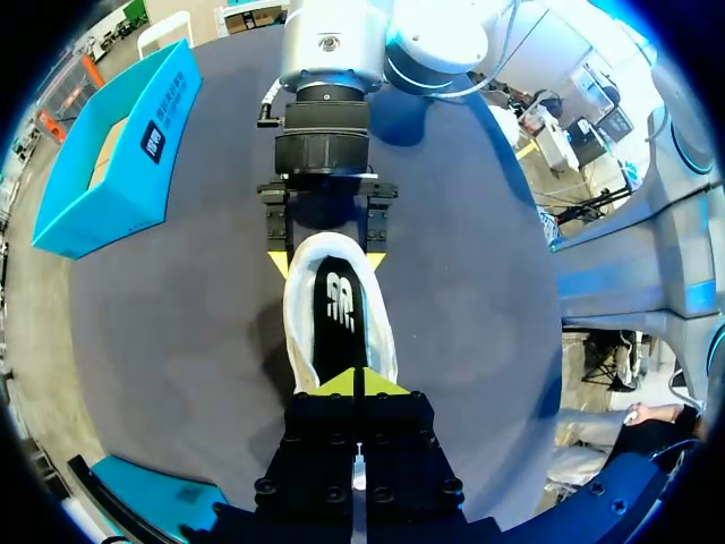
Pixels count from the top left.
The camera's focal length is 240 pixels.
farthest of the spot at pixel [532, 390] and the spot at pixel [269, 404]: spot at pixel [532, 390]
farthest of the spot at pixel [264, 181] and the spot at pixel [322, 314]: spot at pixel [264, 181]
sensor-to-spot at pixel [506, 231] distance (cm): 33.8
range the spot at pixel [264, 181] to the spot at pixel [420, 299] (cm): 26.2
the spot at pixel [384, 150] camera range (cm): 32.5
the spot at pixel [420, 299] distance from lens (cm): 29.7
